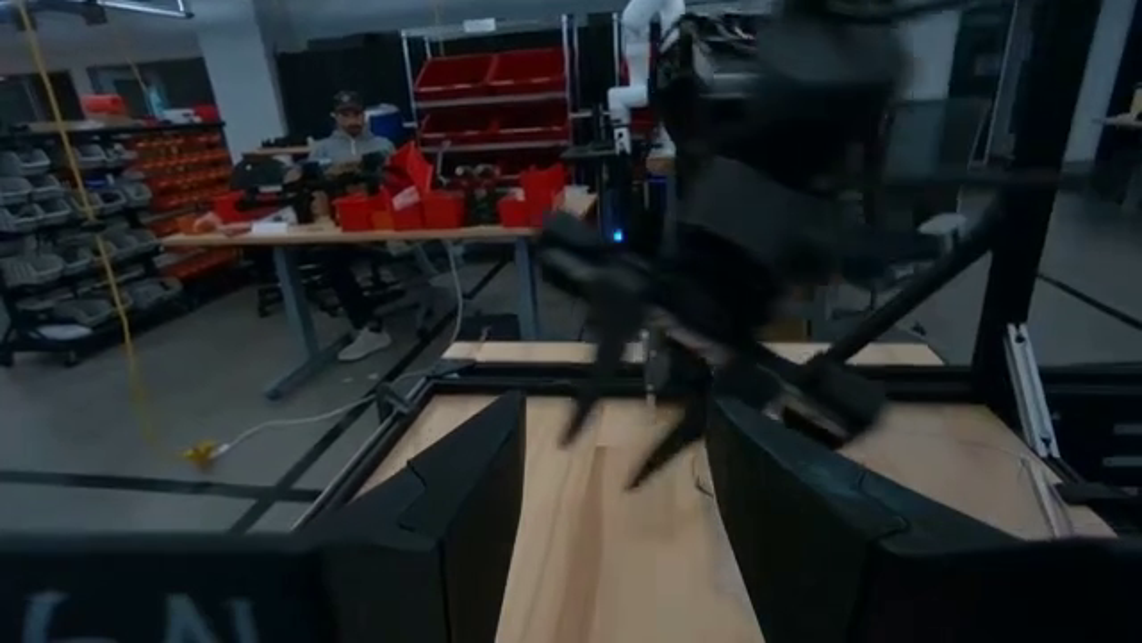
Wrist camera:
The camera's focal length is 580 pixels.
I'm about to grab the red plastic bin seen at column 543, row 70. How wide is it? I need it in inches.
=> 11.8
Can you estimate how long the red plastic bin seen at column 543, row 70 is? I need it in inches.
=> 21.4
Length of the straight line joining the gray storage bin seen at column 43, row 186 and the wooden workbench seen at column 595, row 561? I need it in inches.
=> 159.2
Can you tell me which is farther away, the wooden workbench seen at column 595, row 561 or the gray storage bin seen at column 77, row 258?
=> gray storage bin
